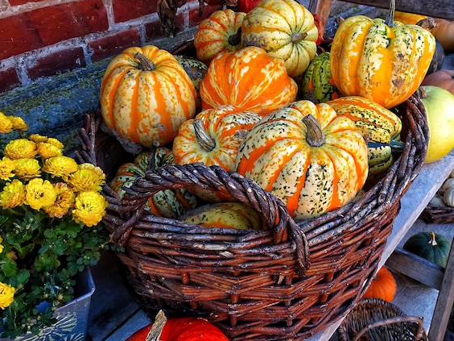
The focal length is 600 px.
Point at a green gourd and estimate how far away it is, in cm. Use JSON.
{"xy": [429, 247], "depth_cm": 113.3}
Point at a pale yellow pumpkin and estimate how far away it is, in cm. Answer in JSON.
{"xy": [282, 32], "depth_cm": 85.6}
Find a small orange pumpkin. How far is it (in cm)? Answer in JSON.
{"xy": [248, 81], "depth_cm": 80.0}
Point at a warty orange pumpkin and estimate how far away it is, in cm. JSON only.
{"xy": [305, 158], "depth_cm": 66.0}
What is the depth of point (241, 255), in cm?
60.2
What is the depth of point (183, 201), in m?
0.760
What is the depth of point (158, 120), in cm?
78.2
